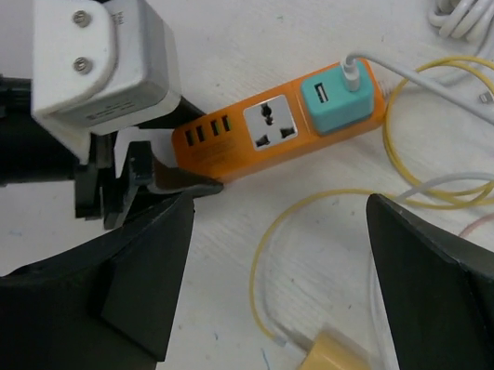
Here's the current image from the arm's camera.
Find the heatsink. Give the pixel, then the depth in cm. No heatsink in this image.
